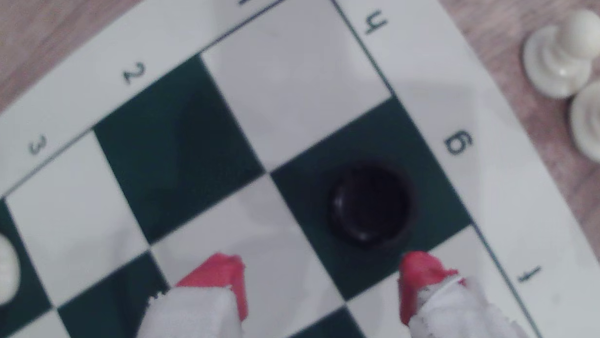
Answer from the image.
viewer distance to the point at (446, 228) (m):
0.145
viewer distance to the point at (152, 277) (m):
0.154
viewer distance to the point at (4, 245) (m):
0.157
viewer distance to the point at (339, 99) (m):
0.153
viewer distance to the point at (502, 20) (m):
0.150
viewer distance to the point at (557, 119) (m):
0.145
